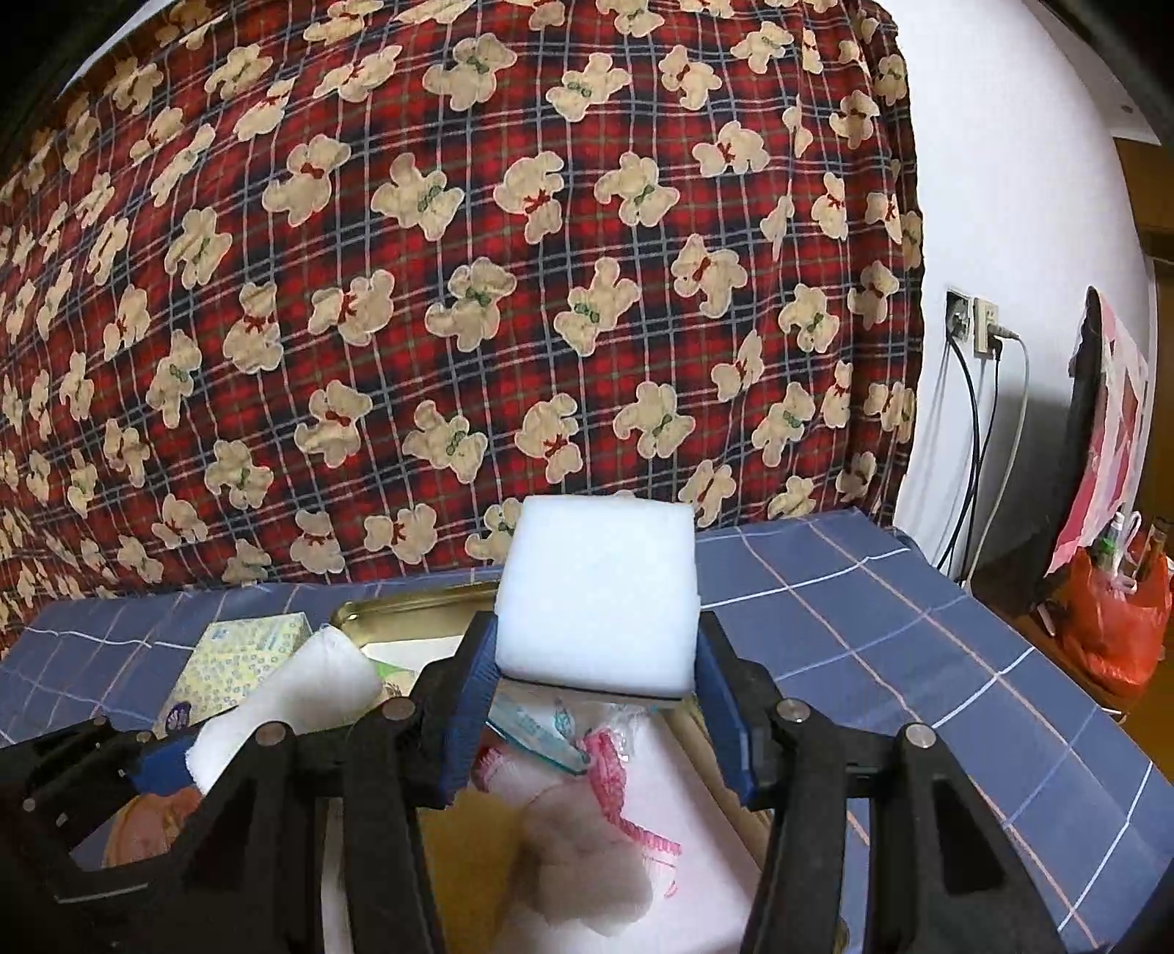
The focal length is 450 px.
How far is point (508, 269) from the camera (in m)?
0.315
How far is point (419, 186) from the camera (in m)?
0.263
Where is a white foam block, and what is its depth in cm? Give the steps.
Pixel: (596, 594)
Opposite edges: (499, 585), (699, 603)
Span in the image = sqrt((699 - 499)**2 + (603 - 585)**2) = 201 px
Actual span ~ 5.4 cm
Depth = focal length * actual span / span in the image = 450 * 5.4 / 201 = 12.1 cm
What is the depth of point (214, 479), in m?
0.299
